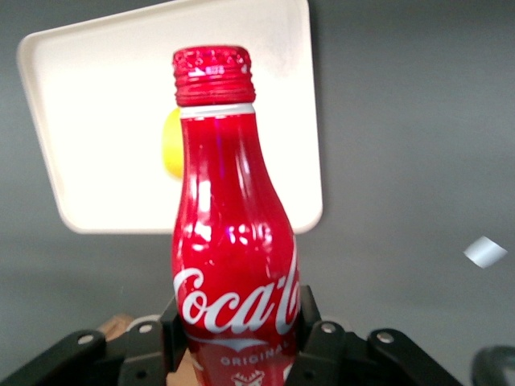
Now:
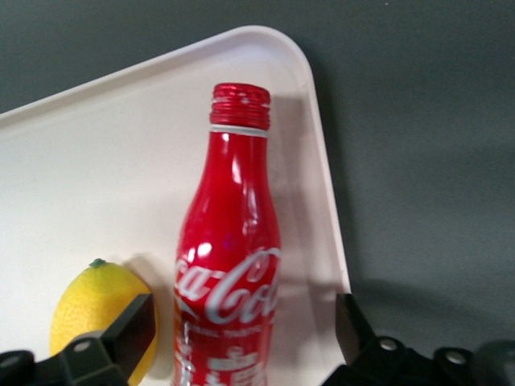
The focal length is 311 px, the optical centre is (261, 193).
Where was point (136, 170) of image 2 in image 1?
hidden
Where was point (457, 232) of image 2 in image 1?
[369, 100]
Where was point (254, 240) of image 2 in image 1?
moved
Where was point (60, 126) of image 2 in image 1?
[150, 26]
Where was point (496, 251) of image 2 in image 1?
[385, 109]
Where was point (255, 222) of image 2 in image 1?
moved
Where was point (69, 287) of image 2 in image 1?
[168, 116]
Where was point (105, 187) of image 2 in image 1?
hidden
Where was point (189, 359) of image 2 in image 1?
moved
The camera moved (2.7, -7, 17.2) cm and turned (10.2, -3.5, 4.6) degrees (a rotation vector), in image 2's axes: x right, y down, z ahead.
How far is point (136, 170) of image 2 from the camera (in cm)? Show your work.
In image 1: hidden, so can't triangulate
Depth ≈ 20.7 cm
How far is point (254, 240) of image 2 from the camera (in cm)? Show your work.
In image 1: it moved, so can't triangulate
Depth ≈ 13.8 cm
